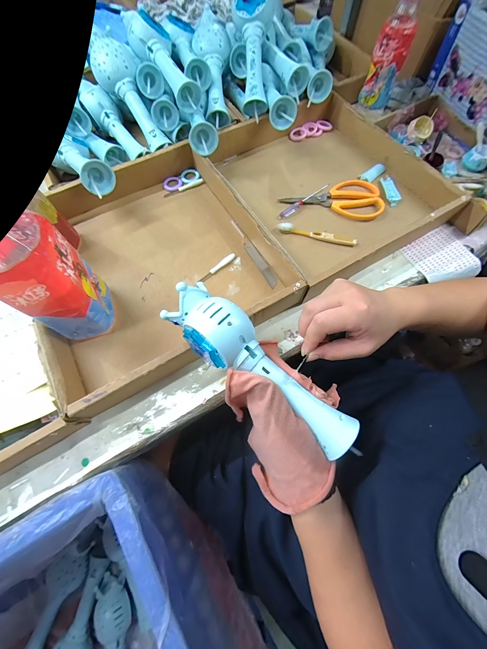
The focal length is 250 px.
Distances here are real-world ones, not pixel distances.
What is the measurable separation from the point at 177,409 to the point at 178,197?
38.9 cm

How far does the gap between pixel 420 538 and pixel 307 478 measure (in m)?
0.091

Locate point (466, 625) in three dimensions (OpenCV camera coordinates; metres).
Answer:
(0.138, 0.187, 0.158)

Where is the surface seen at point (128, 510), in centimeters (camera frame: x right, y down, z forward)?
(-12.8, 20.8, 28.3)

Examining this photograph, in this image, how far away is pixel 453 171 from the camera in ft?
1.654

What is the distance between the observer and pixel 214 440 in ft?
1.444

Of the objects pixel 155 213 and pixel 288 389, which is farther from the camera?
pixel 155 213

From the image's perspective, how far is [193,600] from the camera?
0.335 meters

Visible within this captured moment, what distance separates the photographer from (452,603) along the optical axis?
0.167 meters

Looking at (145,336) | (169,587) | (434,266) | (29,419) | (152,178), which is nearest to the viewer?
(169,587)

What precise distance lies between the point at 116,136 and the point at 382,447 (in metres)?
0.685

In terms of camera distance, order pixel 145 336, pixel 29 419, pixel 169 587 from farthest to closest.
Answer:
pixel 145 336, pixel 29 419, pixel 169 587

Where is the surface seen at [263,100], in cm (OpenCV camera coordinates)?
(3.9, -42.9, 48.5)

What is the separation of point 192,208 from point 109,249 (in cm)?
16.8

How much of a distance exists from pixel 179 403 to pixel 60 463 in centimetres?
16.2

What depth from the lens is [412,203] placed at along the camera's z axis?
49.8cm

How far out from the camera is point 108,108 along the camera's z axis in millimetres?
499

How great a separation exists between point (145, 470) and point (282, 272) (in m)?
0.362

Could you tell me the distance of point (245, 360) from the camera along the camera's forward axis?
0.265 metres

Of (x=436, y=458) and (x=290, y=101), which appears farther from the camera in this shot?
(x=290, y=101)

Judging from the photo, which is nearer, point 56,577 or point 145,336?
point 145,336

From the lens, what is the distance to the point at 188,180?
1.661 ft

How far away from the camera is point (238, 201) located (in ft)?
1.392
